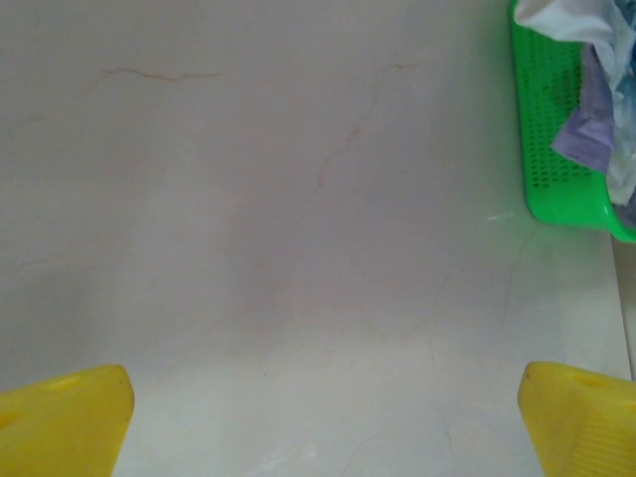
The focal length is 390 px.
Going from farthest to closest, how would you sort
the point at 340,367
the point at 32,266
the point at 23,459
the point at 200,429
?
the point at 340,367
the point at 200,429
the point at 32,266
the point at 23,459

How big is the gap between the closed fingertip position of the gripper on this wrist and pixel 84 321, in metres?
0.171

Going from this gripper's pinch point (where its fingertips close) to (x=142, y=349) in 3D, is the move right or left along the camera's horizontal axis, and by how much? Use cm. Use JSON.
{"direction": "left", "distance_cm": 10.2}

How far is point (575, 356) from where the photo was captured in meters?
0.502

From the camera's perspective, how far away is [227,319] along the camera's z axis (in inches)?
9.90

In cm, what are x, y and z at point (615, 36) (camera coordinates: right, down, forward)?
(29.3, -19.9, 38.2)

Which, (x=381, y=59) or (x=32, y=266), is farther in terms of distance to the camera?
(x=381, y=59)

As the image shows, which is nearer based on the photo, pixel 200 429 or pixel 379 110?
pixel 200 429

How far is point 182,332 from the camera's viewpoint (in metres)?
0.235

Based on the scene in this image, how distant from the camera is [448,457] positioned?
0.349 m

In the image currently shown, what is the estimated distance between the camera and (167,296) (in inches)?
9.18

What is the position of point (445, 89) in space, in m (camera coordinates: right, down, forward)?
(0.135, -0.158, 0.414)

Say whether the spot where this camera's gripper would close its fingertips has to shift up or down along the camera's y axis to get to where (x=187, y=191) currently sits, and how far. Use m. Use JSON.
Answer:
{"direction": "up", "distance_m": 0.065}

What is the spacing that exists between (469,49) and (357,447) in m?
0.434

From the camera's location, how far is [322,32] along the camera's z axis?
12.91 inches

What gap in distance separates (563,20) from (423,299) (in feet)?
1.016

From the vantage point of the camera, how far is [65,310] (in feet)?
0.668

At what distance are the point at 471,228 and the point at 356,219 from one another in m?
0.155

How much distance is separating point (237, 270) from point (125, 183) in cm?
8.6

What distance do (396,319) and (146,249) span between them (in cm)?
20.6

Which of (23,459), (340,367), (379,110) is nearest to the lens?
(23,459)

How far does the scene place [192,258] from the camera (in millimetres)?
244

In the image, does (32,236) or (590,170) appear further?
(590,170)

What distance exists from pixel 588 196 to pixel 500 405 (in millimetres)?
233

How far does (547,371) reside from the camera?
0.084 meters

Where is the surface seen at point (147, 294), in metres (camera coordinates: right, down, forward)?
(-0.100, 0.033, 0.227)

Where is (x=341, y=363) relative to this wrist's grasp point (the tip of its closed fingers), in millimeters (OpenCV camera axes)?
(16, 60, 203)
